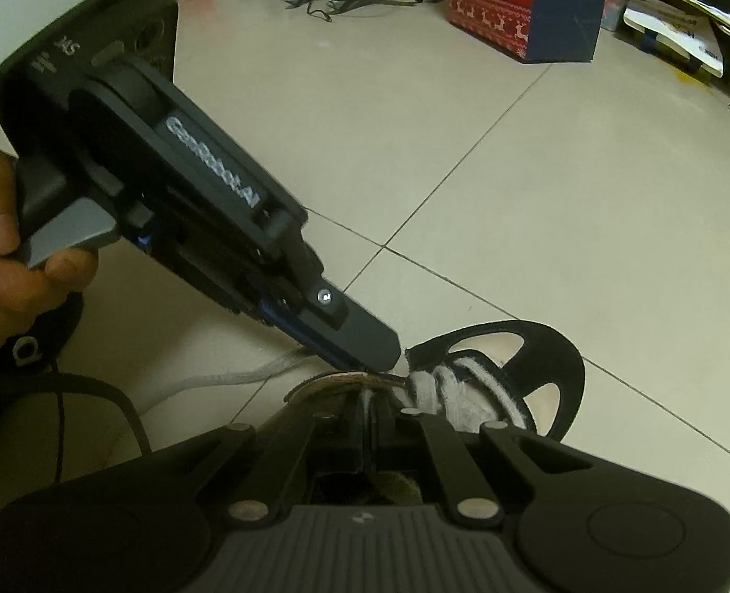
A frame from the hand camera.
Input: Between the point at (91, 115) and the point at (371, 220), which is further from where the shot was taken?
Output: point at (371, 220)
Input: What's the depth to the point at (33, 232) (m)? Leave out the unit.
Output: 0.097
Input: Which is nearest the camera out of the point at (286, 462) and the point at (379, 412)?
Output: point at (286, 462)
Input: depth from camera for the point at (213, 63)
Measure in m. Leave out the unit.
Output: 0.563
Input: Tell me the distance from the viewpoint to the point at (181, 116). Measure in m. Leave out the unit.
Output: 0.085
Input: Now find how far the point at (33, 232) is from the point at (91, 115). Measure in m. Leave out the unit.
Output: 0.052
